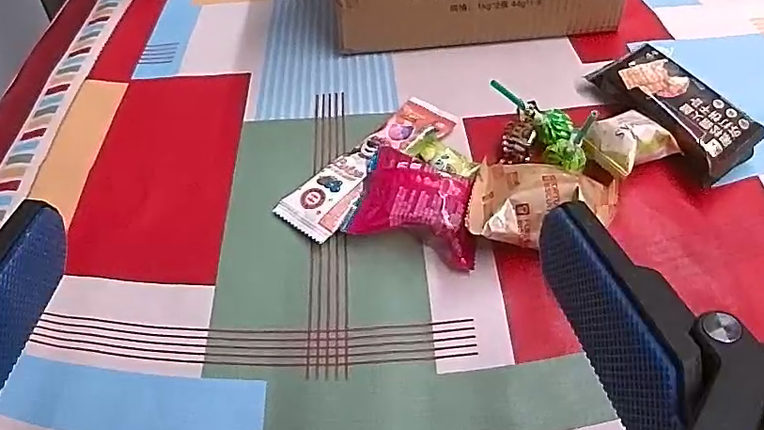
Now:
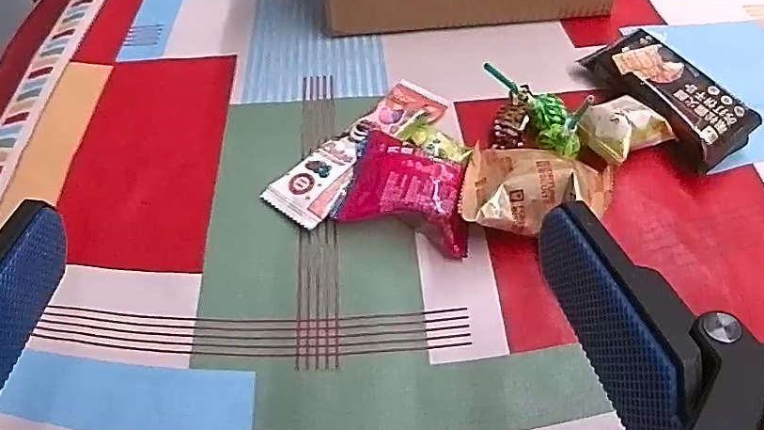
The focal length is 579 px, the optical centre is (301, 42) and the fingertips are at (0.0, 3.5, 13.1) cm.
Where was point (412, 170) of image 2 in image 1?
[421, 185]
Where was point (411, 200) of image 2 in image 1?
[419, 215]
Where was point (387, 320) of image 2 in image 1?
[395, 331]
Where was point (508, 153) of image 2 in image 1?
[515, 168]
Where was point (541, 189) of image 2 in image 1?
[547, 203]
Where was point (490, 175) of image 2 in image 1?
[497, 189]
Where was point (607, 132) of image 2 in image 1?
[613, 146]
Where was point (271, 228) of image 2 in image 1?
[282, 241]
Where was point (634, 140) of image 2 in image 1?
[640, 154]
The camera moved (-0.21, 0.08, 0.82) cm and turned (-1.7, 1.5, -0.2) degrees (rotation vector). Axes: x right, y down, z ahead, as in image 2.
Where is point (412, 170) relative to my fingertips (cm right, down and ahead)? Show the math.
In image 1: (421, 185)
Lens distortion: small
Without the rotation = (421, 185) rotated by (1.7, -1.5, 0.2) degrees = (404, 167)
Disparity in x = 404 - 412 = -8 px, too small to triangulate
Depth ≈ 28.4 cm
Right of the camera ≈ 5.6 cm
Down from the camera ≈ 6.5 cm
From the fingertips = (right, down, depth) - fingertips = (5.6, 6.5, 28.4) - (0.0, 3.5, 13.1) = (5.6, 3.0, 15.3) cm
If I closed now, would that point be between the fingertips? no
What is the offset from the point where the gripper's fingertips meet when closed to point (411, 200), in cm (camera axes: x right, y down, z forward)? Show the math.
In image 1: (419, 215)
Lens distortion: small
Without the rotation = (419, 215) rotated by (1.7, -1.5, 0.2) degrees = (402, 196)
Disparity in x = 402 - 411 = -9 px, too small to triangulate
Depth ≈ 27.2 cm
Right of the camera ≈ 5.3 cm
Down from the camera ≈ 7.7 cm
From the fingertips = (right, down, depth) - fingertips = (5.3, 7.7, 27.2) - (0.0, 3.5, 13.1) = (5.3, 4.2, 14.1) cm
If I closed now, would that point be between the fingertips? no
